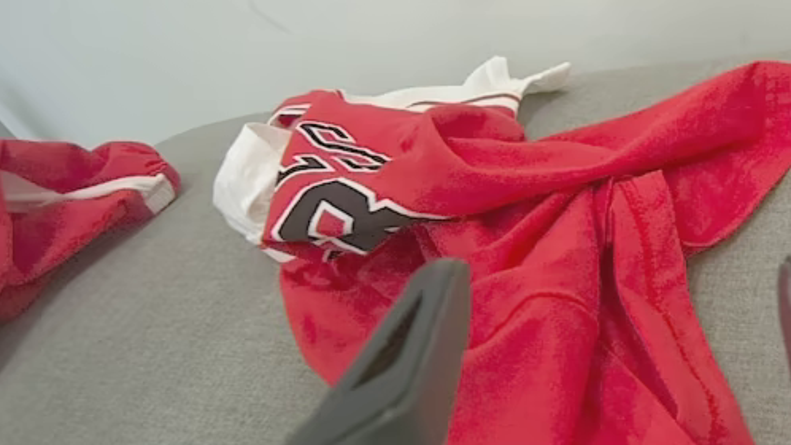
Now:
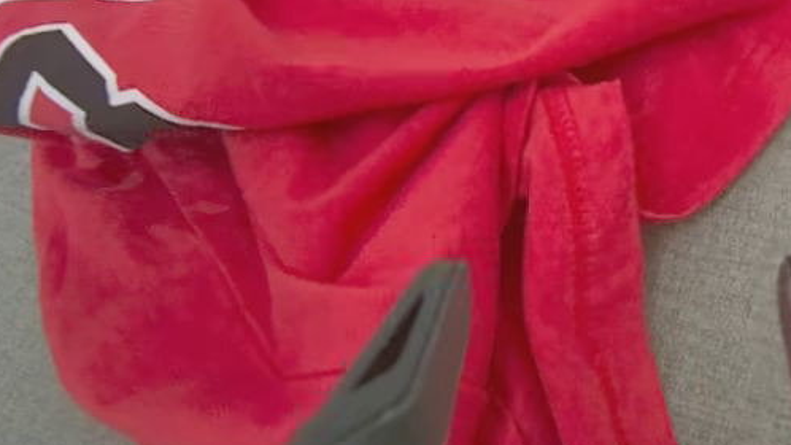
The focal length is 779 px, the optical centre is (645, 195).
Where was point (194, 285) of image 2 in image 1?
hidden
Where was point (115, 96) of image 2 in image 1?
[373, 205]
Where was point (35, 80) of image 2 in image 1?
[323, 205]
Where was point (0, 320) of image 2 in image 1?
[256, 387]
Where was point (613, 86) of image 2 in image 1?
[658, 174]
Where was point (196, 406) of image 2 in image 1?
hidden
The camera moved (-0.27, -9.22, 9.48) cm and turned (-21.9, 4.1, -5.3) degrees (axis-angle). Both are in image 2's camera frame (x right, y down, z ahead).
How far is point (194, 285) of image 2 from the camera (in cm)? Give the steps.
Match in image 1: hidden, so can't triangulate
Estimated depth ~ 18.5 cm
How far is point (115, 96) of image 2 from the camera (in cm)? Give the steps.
Match in image 1: (373, 205)
Lens distortion: small
Without the rotation = (373, 205) rotated by (21.9, -4.1, 5.3) degrees = (298, -143)
Disparity in y = -143 - 96 = -239 px
Pixels from centre = -143 - 195 = -338 px
Depth = (focal length * move down - pixels from centre * move ahead) / disparity = (779 * (-9.22) - (-338) * 9.48) / (-239) = (-7182.38 - (-3204.24)) / (-239) = -3978.14 / (-239) = 16.6 cm
